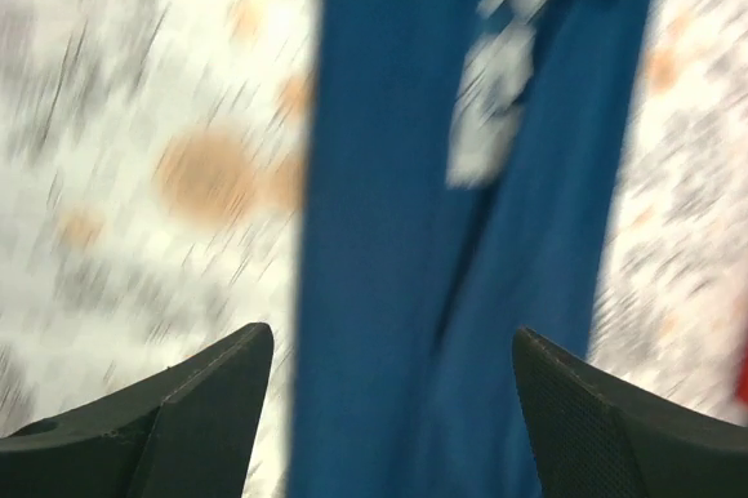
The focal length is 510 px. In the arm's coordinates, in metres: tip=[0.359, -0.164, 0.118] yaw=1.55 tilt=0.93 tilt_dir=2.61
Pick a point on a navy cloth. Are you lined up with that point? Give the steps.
Navy cloth: at (415, 488)
Going straight down, the gripper lands at: (267, 295)
Gap right in the picture: about 0.085 m
Gap up in the picture: about -0.117 m
Picture right, in the arm's axes = (cos(yaw), sin(yaw)) = (cos(1.55), sin(1.55)) = (0.021, 1.000)
Picture up, in the arm's axes = (-sin(yaw), cos(yaw)) = (-1.000, 0.021)
Move = gap right * picture right + gap up * picture up = 0.085 * (0.021, 1.000) + (-0.117) * (-1.000, 0.021) = (0.119, 0.083) m
New position = tip + move = (0.359, -0.164) + (0.119, 0.083) = (0.478, -0.081) m
Distance to move = sqrt(0.119^2 + 0.083^2) = 0.145 m
Lined up (within 0.02 m)? 0.145 >= 0.02, so no
